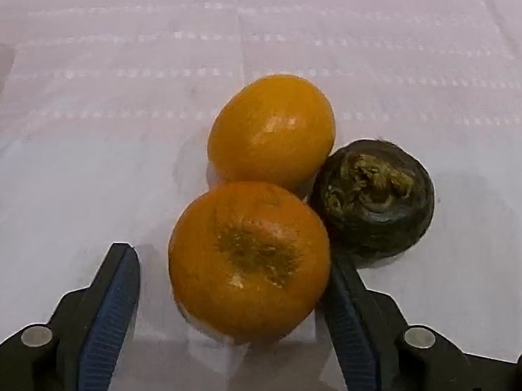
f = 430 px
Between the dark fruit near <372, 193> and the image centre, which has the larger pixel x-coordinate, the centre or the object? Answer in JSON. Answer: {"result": "the object"}
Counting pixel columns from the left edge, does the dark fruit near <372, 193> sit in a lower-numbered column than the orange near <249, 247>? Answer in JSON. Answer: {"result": "no"}
